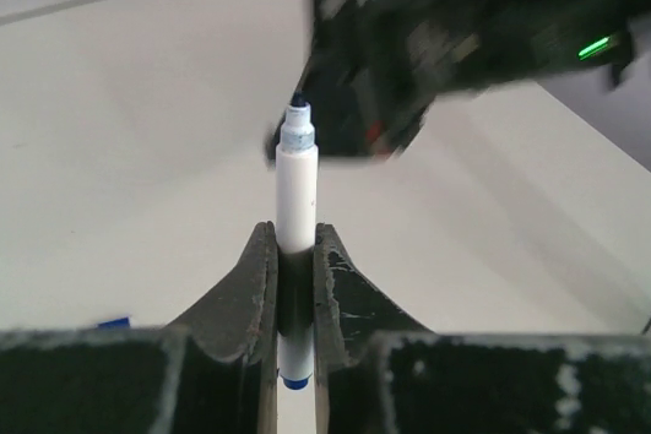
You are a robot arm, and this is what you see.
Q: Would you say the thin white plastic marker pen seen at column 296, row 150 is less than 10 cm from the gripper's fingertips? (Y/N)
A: Y
